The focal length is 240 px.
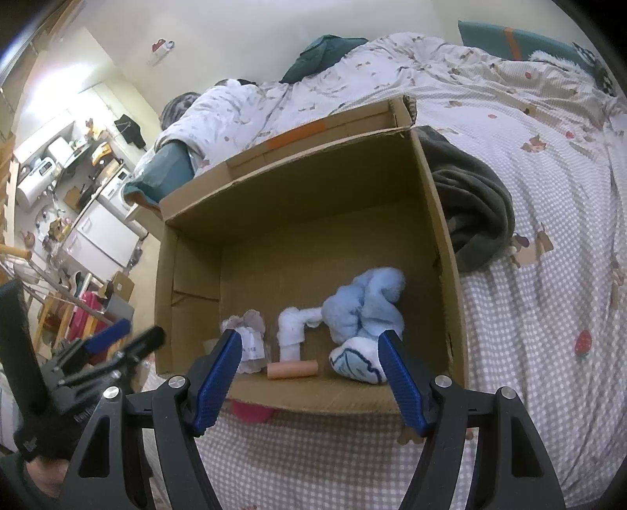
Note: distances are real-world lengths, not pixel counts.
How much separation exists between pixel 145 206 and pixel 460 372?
689mm

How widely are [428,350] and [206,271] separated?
282 mm

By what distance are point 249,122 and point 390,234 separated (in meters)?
0.822

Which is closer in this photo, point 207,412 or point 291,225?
point 207,412

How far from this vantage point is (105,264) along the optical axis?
181.5 cm

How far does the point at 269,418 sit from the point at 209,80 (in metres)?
1.819

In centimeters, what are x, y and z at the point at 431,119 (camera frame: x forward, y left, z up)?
(38.8, -25.4, 32.3)

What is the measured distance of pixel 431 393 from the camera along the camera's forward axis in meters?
0.070

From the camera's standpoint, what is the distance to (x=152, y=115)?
2.403 m

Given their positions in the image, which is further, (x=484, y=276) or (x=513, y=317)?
(x=484, y=276)

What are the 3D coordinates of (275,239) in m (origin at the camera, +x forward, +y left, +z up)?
(0.298, 0.045, 0.040)

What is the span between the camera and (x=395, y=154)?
16.7 centimetres

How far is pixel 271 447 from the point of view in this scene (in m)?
0.192

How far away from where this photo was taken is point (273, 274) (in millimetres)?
289

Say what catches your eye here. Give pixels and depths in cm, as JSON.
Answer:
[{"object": "peach-coloured roll", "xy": [292, 370], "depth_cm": 21.9}, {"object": "dark grey blanket", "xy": [474, 207], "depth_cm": 18.9}, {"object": "light-blue plush slipper", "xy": [364, 318], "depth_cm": 19.4}, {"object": "white sock", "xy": [294, 329], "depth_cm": 23.4}]

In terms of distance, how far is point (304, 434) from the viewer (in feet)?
0.643

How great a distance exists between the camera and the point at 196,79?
110.6cm

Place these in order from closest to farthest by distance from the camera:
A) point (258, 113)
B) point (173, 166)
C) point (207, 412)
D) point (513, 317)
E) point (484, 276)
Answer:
1. point (207, 412)
2. point (513, 317)
3. point (484, 276)
4. point (173, 166)
5. point (258, 113)
